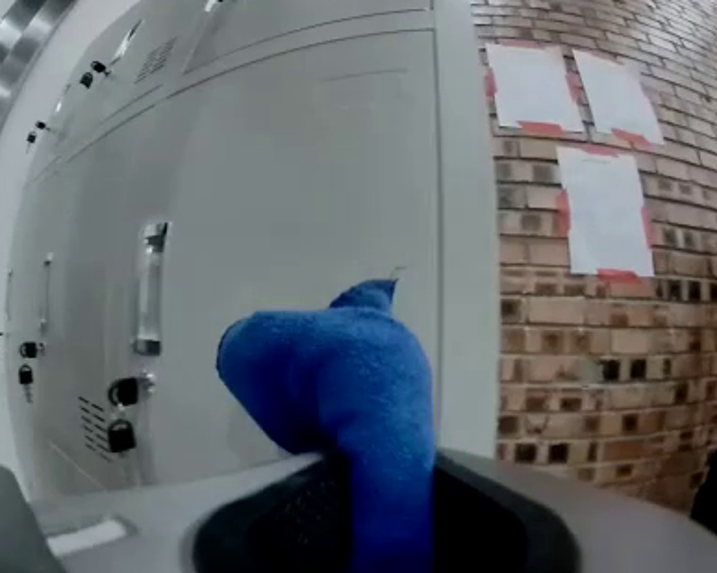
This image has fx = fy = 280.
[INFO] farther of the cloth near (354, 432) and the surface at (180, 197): The surface at (180, 197)
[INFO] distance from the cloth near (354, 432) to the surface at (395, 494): 25 mm
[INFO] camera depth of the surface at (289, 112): 191 mm
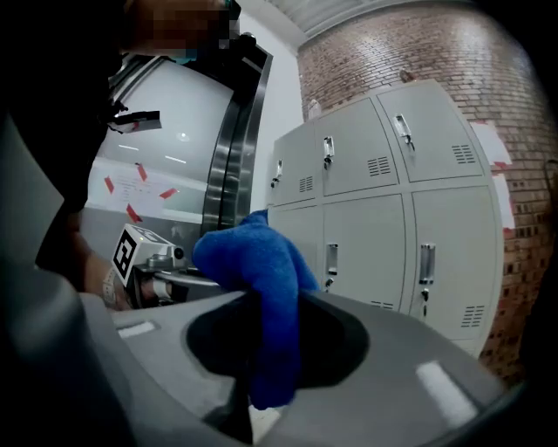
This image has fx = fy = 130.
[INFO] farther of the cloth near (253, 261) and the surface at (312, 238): The surface at (312, 238)
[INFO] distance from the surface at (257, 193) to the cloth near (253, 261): 663 mm
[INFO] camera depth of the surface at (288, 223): 592 mm
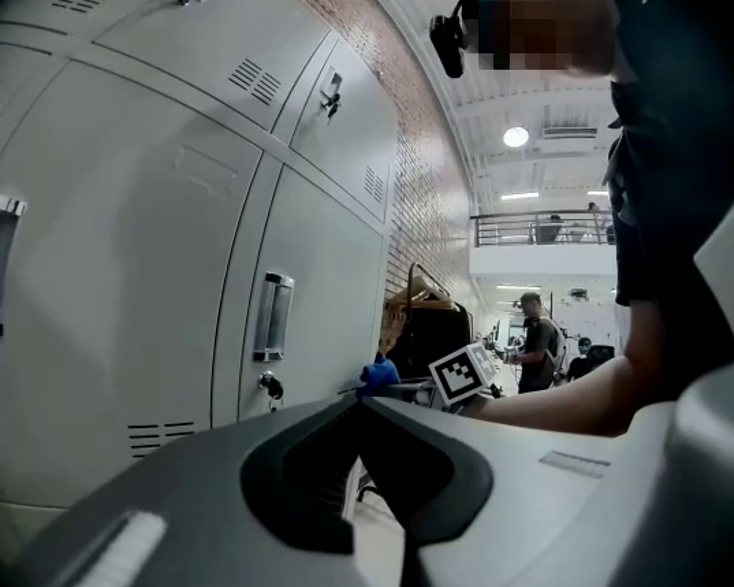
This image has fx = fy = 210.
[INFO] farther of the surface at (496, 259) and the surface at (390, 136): The surface at (496, 259)
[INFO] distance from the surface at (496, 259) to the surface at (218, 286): 5127 mm
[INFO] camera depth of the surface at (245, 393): 200 mm
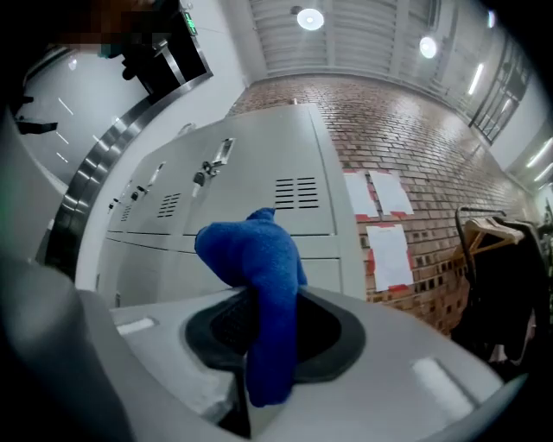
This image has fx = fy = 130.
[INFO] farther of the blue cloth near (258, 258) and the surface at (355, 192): The surface at (355, 192)
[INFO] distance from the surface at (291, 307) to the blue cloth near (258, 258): 44 mm
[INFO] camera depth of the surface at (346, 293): 134 mm
